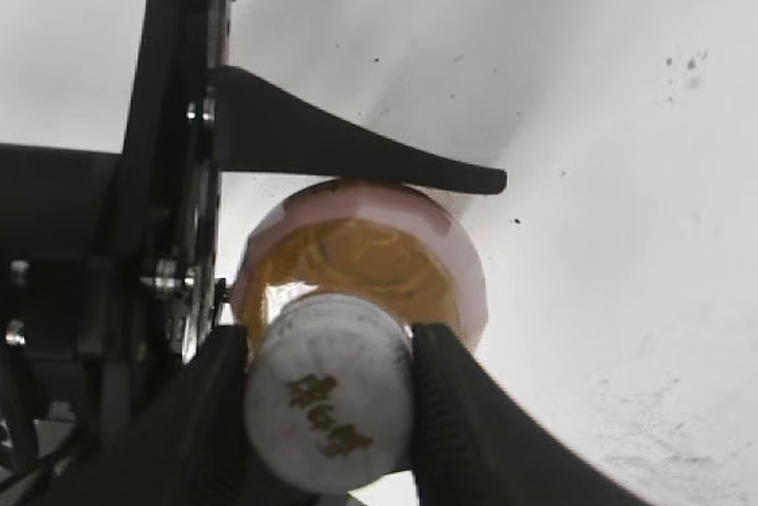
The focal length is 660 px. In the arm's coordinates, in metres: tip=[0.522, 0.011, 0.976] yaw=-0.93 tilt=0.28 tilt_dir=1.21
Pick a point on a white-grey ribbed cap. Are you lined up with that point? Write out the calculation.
White-grey ribbed cap: pixel (329, 404)
Where the gripper would land: (333, 375)
Gap right in the image ≈ 0.002 m
Gap up in the image ≈ 0.002 m
Image right, in the arm's axes = (cos(yaw), sin(yaw)) = (cos(-0.93), sin(-0.93)) = (0.598, -0.802)
Image up, in the arm's axes = (-sin(yaw), cos(yaw)) = (0.802, 0.598)
Move = gap right · image right + gap up · image up = 0.002 · (0.598, -0.802) + 0.002 · (0.802, 0.598) = (0.003, 0.000) m
New position = tip + move = (0.522, 0.011) + (0.003, 0.000) = (0.525, 0.011) m
Distance to move = √(0.003² + 0.000²) = 0.003 m
Lined up (within 0.02 m)? 0.003 < 0.02, so yes
